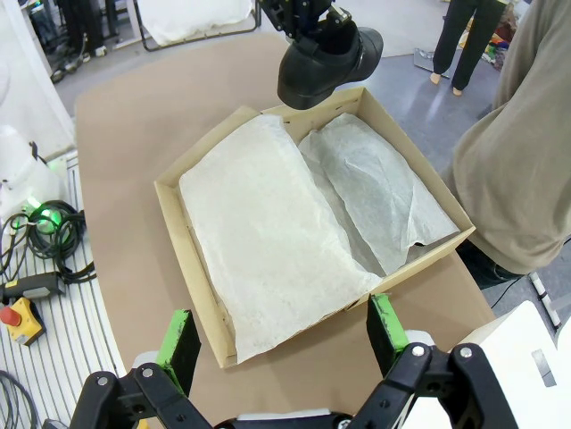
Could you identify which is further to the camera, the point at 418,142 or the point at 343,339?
the point at 418,142

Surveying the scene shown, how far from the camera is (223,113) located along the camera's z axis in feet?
2.19

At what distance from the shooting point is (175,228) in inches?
19.65

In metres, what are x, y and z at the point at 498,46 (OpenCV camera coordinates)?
(2.204, -1.815, 2.478)

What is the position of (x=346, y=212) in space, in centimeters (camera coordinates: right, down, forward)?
(10.7, -1.5, 56.2)

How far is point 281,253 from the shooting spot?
43.2 cm

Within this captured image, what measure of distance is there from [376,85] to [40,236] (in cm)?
223.8

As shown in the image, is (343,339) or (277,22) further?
(343,339)

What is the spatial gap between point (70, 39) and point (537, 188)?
122.60 inches

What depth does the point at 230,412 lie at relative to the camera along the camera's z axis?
39.8 centimetres

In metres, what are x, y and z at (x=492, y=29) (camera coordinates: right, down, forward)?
(1.448, -1.336, 1.639)

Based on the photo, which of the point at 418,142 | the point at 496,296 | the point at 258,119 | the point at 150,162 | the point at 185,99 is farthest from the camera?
the point at 418,142

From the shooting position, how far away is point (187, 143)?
623 mm

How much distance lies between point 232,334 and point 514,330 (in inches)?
16.01

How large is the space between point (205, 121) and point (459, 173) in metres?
0.58

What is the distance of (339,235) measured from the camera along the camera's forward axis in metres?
0.41

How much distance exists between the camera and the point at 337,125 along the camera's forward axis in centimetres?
57.0

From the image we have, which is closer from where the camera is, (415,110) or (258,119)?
(258,119)

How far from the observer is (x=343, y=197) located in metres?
0.55

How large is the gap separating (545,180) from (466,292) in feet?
0.82

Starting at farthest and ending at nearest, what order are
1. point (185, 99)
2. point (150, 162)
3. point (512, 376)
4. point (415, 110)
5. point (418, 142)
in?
point (415, 110) → point (418, 142) → point (185, 99) → point (150, 162) → point (512, 376)

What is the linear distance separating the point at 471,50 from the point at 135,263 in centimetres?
249.4

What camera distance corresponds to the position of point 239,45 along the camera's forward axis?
804 mm
